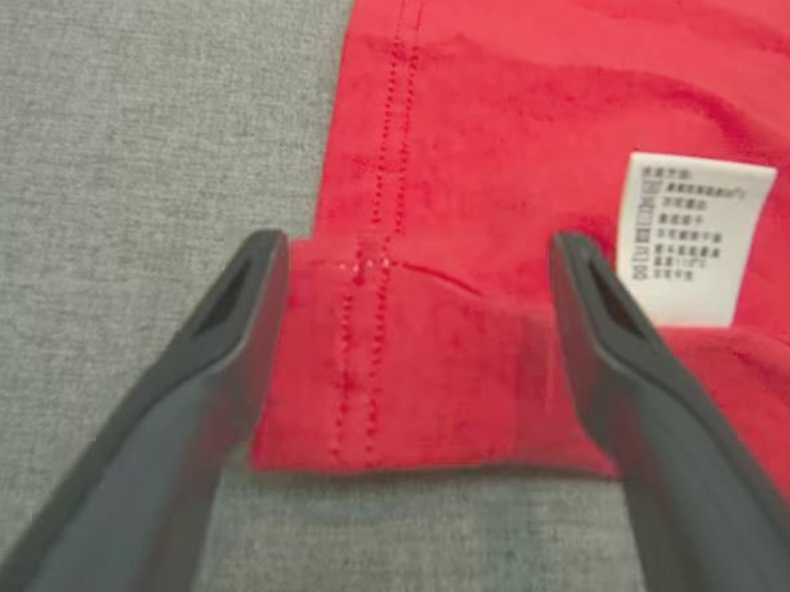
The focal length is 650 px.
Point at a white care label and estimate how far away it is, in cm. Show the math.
Position in the image: (690, 195)
Endpoints: (680, 325), (702, 159)
Span in the image = √((702 - 680)² + (325 - 159)²) = 167 px
Physical span ≈ 3.0 cm
Distance = focal length · physical span / span in the image = 650 · 3.0 / 167 = 11.7 cm
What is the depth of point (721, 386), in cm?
11.7
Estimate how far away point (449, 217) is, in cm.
13.1
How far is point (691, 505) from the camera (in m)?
0.064
